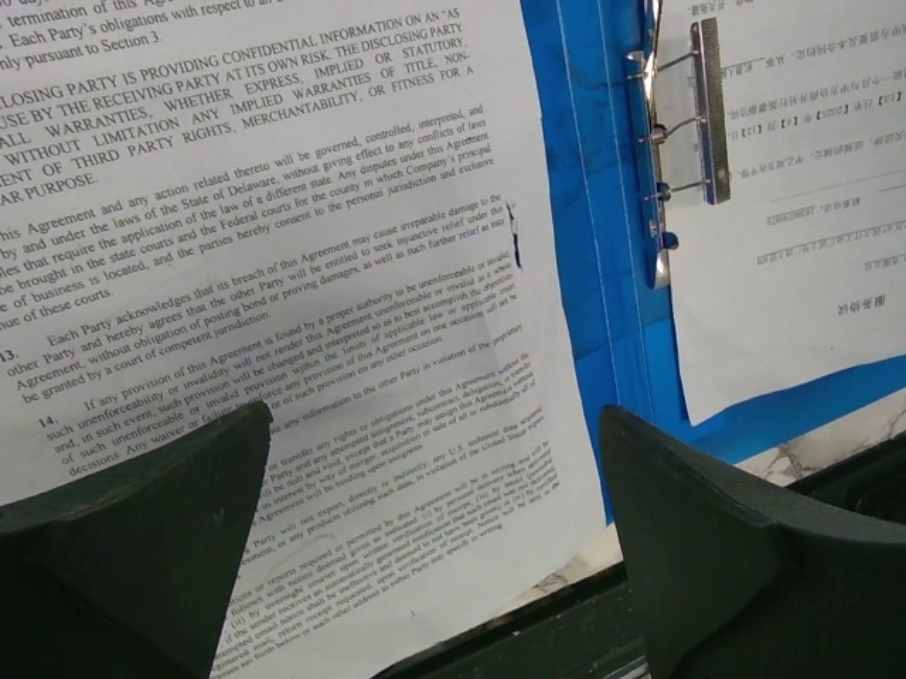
Ignoring sideways offset, the sheet at pixel x=275, y=201 is ahead of the fingertips along the approach axis by 2.8 inches.
The along-axis distance from the fingertips to the folder at pixel x=592, y=45 works out to 5.7 inches.
The arm's lateral step to align the jaws with the folder at pixel x=592, y=45 is 2.3 inches to the right.
The lateral move that lines the hand up with the sheet at pixel x=275, y=201 is 2.1 inches to the left.
